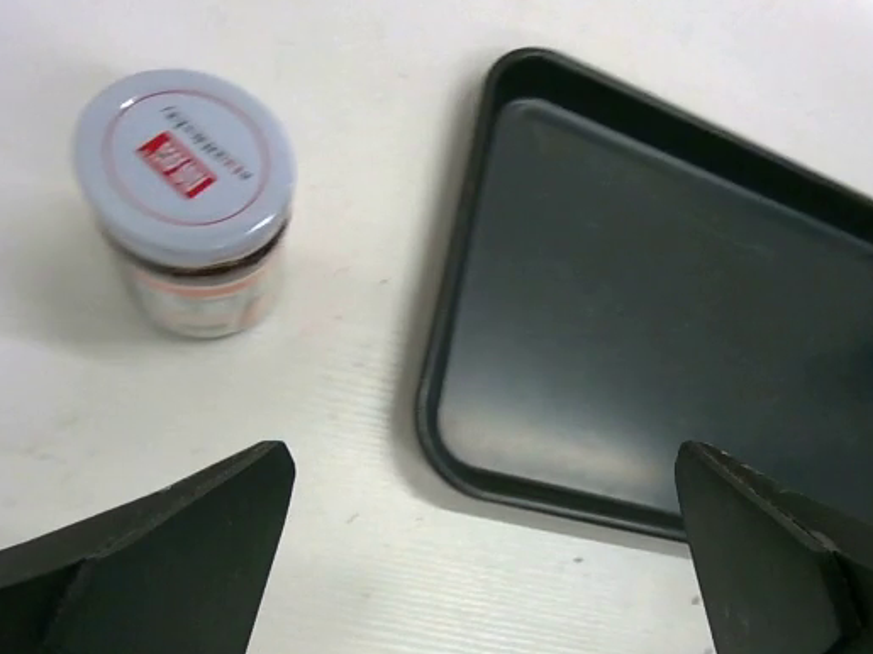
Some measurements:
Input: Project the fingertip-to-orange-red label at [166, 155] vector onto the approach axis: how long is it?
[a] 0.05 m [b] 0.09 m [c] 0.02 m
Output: b
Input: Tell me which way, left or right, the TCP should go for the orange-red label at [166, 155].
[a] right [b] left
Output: b
